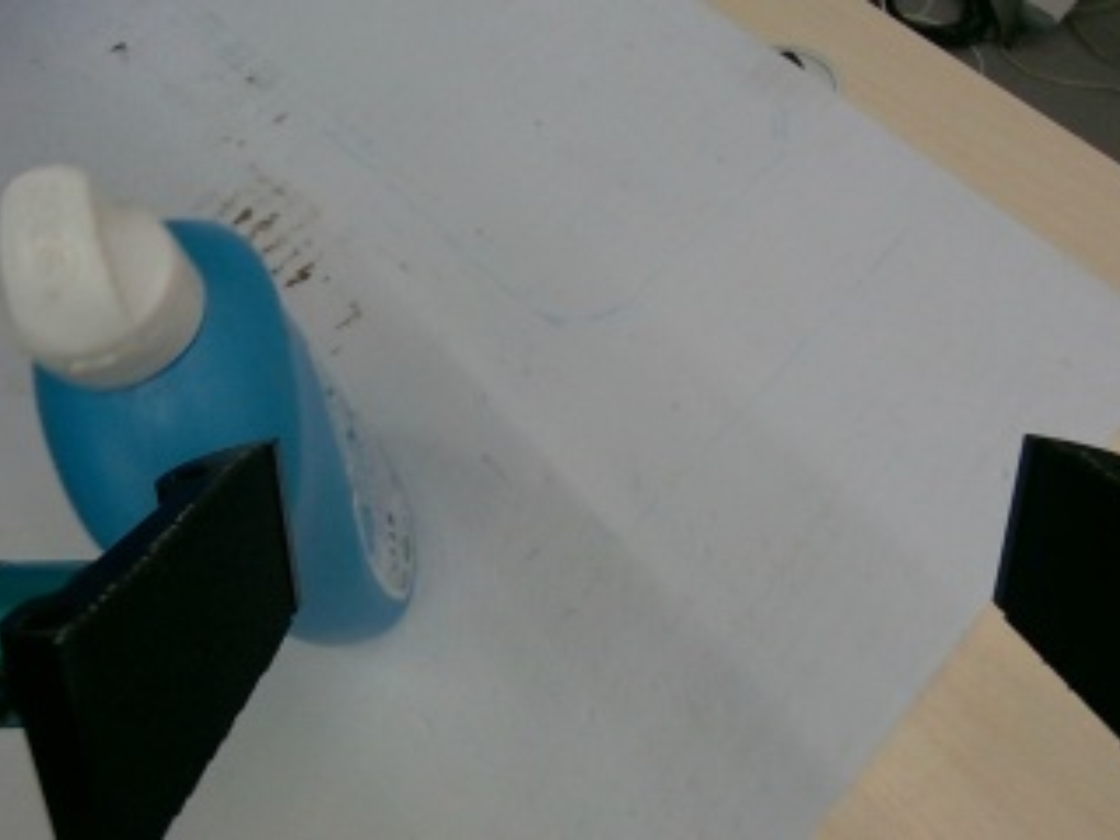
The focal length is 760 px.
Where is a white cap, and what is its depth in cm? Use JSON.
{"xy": [103, 285], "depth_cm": 12.9}
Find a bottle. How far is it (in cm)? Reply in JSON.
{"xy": [173, 369], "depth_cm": 14.6}
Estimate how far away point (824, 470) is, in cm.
32.3
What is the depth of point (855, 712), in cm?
28.8
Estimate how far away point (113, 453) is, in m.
0.147
